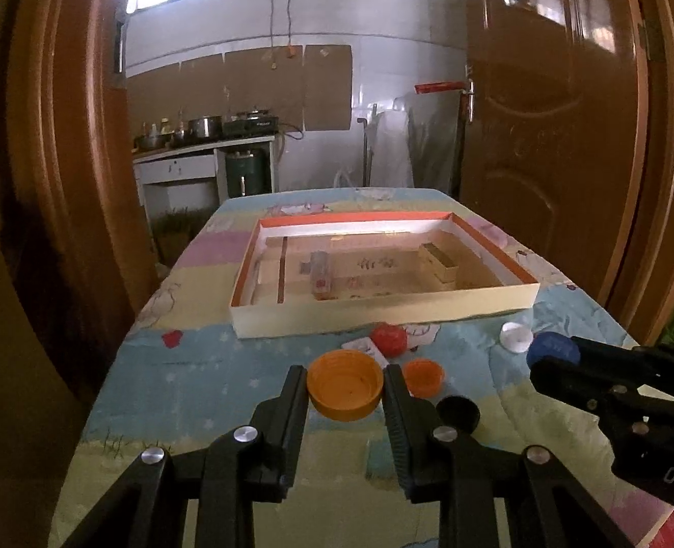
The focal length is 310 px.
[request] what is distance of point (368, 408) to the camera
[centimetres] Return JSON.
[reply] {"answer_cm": 10.6}
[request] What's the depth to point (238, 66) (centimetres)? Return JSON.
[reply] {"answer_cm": 176.9}
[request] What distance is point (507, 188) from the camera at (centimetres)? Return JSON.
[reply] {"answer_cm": 87.5}
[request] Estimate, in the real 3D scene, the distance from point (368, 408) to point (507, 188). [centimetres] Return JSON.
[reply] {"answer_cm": 99.1}
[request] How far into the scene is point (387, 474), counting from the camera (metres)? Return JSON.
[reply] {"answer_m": 0.150}
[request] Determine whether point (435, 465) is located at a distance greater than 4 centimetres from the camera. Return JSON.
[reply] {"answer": true}
